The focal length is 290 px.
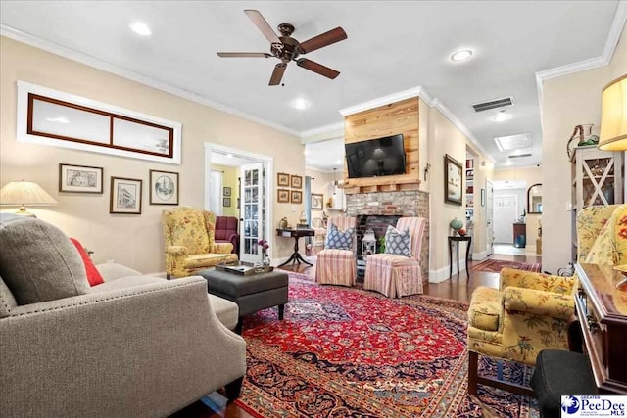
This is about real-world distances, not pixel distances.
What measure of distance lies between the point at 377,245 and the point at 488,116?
3037 millimetres

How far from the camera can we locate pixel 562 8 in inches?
99.5

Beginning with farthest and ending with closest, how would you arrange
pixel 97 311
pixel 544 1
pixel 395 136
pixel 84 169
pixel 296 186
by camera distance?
pixel 296 186
pixel 395 136
pixel 84 169
pixel 544 1
pixel 97 311

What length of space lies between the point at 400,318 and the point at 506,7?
9.59 feet

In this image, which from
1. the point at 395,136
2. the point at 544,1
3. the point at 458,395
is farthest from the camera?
the point at 395,136

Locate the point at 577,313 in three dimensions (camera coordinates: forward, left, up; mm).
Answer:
(1223, -1105, -439)

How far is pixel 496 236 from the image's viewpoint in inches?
451

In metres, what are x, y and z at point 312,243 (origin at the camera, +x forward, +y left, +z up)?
(9.48, 0.05, -1.11)

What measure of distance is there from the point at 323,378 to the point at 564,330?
1.28 meters

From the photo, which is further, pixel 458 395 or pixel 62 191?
pixel 62 191

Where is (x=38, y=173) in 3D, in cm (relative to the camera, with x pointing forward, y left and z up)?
(313, 295, 38)

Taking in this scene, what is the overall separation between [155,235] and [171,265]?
0.58 metres

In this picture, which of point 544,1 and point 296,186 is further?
point 296,186

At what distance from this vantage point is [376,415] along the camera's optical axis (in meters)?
1.43

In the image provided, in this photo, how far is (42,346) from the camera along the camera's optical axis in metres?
0.89

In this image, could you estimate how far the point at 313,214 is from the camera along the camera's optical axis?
10.4 metres

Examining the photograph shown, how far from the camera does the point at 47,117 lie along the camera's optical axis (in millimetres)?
3227

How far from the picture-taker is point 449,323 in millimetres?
2666

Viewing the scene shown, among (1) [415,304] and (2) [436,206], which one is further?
(2) [436,206]

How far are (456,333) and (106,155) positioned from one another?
14.2 ft

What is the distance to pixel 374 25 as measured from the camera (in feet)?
9.19

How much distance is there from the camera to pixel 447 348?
217 cm

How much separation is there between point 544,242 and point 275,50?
3.76 meters
